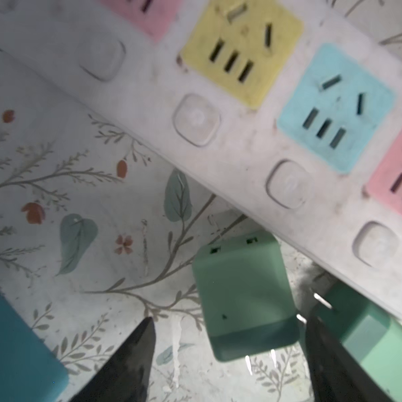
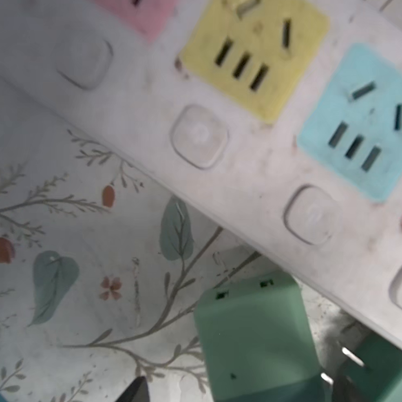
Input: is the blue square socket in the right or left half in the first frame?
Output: right
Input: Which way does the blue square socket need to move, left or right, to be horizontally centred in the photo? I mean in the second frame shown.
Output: left
